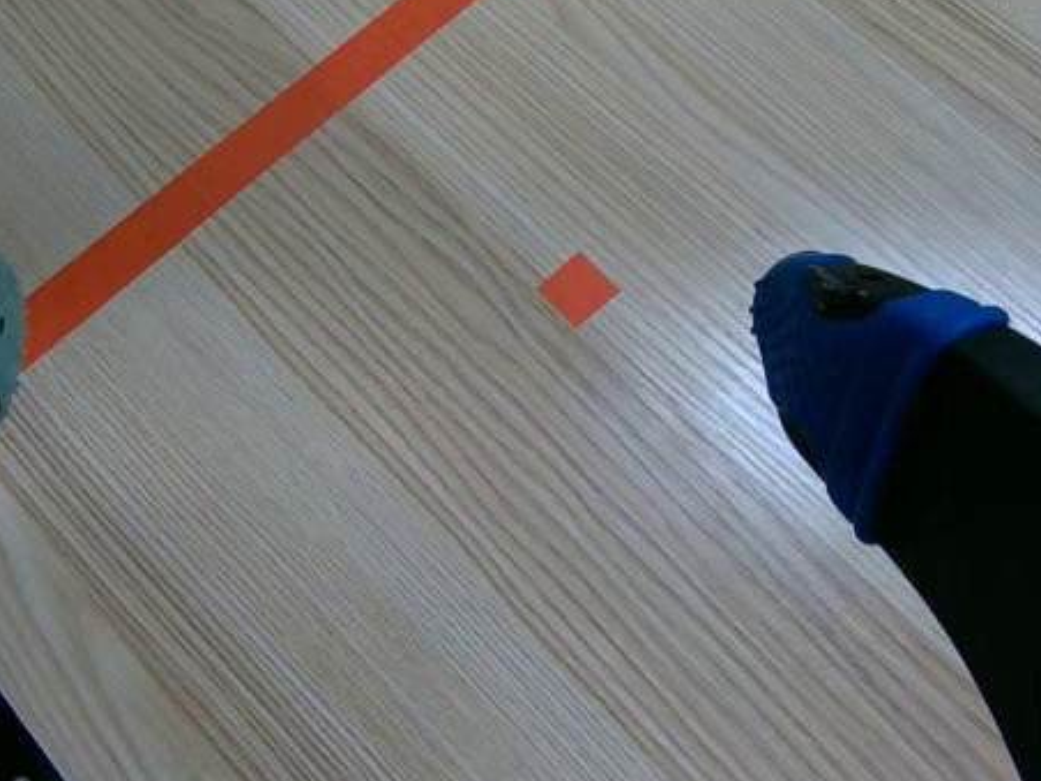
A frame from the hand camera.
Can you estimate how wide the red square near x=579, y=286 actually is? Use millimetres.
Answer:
The red square near x=579, y=286: about 19 mm.
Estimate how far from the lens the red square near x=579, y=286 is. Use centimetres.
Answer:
That's 30.1 cm.
